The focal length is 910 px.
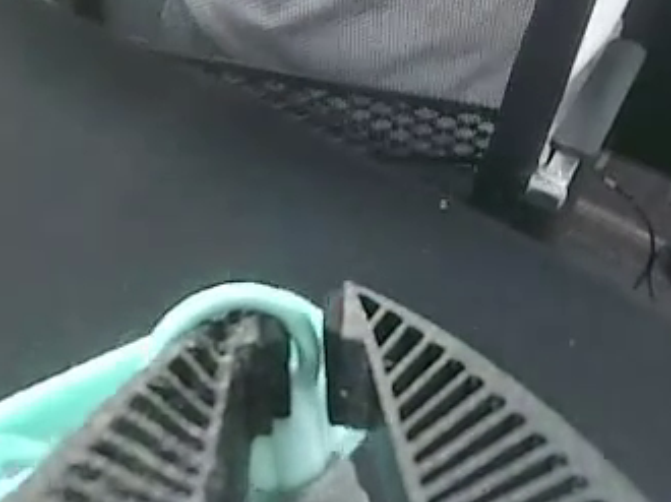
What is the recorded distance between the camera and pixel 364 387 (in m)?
0.121

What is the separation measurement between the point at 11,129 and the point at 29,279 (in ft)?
0.299

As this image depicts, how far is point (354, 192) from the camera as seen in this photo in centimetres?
43.4

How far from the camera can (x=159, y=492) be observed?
9.2cm

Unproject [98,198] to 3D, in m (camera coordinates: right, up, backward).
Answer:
(-0.103, 0.023, -0.412)

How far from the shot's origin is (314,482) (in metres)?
0.134

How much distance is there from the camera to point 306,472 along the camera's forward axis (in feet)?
0.437

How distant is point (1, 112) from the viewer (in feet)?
1.449

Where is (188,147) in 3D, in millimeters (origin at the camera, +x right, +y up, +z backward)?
(-69, 49, -440)

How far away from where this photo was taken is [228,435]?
0.105m

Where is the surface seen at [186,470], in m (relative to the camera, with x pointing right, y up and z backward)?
(-0.015, -0.022, -0.096)

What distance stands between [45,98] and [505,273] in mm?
234

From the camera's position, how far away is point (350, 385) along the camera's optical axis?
12.4 cm

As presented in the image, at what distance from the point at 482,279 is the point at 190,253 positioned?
128 mm

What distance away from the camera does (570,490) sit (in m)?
0.088

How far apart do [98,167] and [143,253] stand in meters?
0.055
